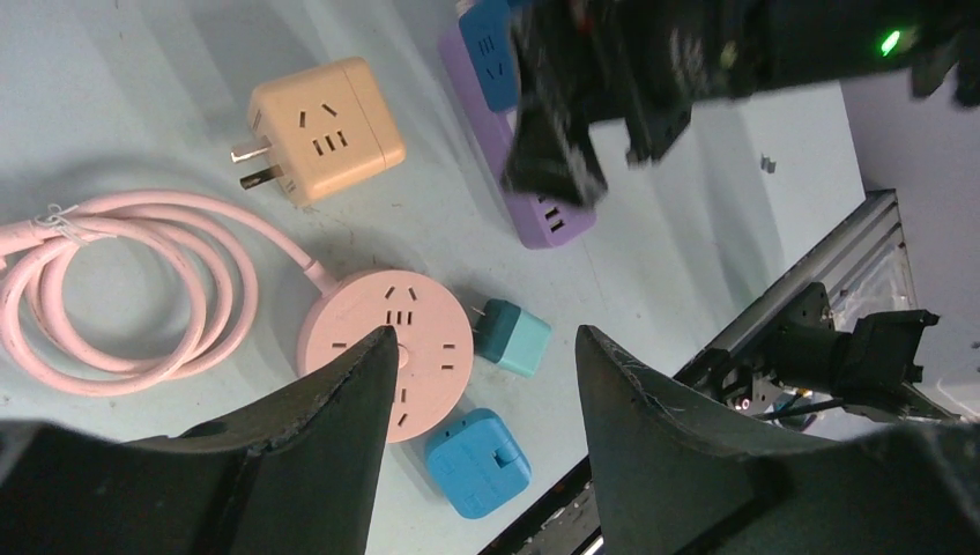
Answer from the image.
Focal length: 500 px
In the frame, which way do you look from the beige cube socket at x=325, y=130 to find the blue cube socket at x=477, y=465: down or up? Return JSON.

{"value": "down"}

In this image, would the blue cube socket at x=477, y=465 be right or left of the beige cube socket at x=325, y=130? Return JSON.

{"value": "right"}

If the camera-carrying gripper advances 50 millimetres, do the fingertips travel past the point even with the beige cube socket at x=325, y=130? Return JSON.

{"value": false}

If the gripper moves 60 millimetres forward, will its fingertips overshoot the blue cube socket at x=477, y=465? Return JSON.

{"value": true}

